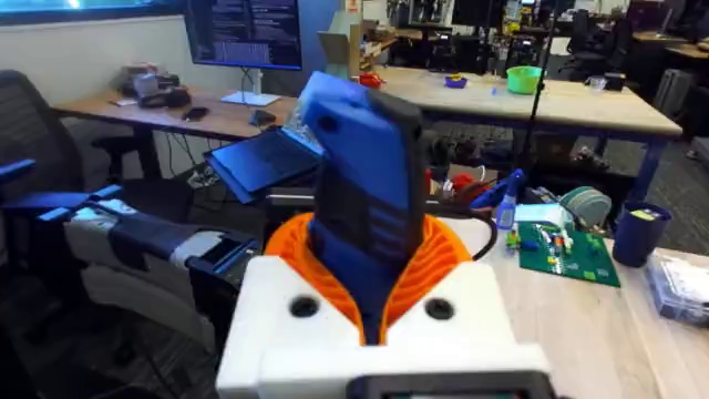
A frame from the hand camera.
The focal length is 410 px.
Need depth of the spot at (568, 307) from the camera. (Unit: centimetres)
Around 62.9 centimetres.
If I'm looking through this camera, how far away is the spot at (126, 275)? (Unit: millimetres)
Around 434 millimetres.
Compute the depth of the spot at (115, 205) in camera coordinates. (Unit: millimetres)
That's 456 millimetres.
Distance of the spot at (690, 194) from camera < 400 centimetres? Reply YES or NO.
YES
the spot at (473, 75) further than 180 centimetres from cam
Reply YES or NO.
YES
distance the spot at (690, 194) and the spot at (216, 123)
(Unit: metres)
Around 3.145 metres.
